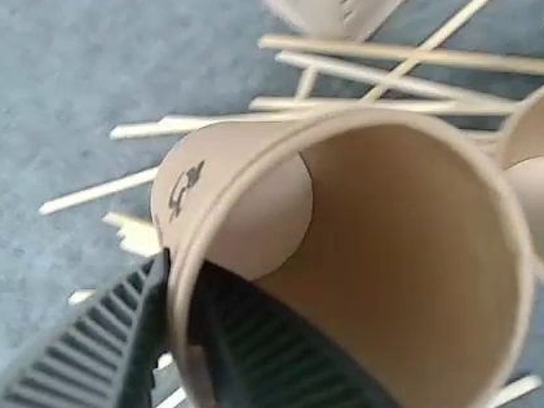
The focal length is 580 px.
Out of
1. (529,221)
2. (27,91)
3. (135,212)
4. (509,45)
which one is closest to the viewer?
(529,221)

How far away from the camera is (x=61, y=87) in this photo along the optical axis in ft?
1.171

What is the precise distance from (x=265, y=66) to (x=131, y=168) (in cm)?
9.9

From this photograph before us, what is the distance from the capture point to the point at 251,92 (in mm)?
329

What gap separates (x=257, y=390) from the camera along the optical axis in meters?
0.091

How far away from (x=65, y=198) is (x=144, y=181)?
0.175ft

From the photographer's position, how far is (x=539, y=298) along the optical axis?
0.286 m

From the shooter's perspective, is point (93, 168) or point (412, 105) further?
point (93, 168)

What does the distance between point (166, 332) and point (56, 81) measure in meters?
0.286

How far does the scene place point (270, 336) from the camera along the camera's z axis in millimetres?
104

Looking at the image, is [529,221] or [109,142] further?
[109,142]

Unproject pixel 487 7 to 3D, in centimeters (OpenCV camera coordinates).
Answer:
(11.1, -10.2, 30.8)

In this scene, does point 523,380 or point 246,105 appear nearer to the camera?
point 523,380

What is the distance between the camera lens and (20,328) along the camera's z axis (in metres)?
0.339

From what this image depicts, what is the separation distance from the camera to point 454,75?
307 millimetres

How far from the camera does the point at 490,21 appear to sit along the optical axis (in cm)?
30.7

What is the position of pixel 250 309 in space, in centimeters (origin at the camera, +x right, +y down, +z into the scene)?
(-0.4, 2.0, 11.3)

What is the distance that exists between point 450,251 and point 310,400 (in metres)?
0.073

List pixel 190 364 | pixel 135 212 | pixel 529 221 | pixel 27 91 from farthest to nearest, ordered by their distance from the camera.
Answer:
pixel 27 91 → pixel 135 212 → pixel 529 221 → pixel 190 364

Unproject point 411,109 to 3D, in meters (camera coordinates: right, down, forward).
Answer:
(0.067, -0.046, 0.288)

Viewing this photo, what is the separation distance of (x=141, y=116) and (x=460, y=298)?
24.3cm

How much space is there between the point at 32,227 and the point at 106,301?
0.263 metres

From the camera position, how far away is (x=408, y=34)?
0.315 meters
